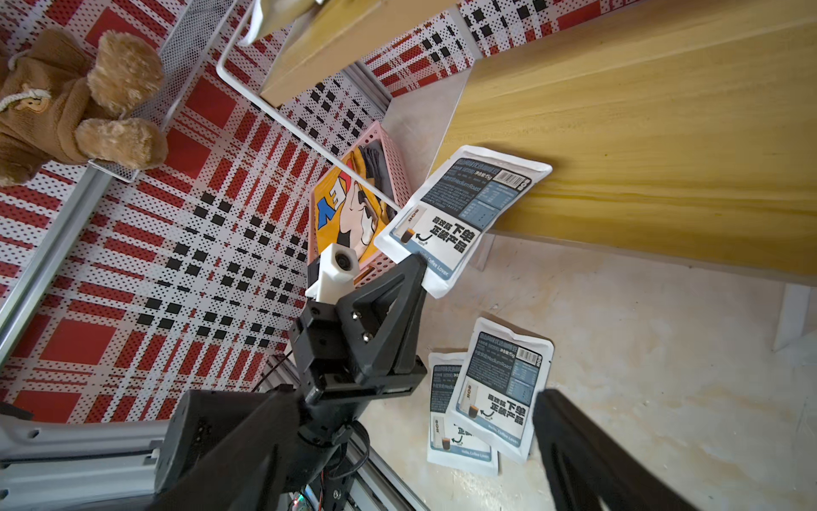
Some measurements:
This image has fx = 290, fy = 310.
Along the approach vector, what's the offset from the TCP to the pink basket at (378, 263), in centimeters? About 38.0 cm.
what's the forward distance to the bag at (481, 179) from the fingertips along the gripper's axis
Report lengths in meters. About 0.169 m.
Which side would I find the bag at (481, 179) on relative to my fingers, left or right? Right.
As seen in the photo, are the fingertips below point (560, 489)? No.
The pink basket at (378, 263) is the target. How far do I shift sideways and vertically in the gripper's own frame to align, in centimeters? Left 6.0 cm, down 15.5 cm.
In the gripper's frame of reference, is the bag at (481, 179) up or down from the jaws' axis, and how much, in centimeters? Up 3.3 cm.
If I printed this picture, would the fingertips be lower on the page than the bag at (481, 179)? Yes.
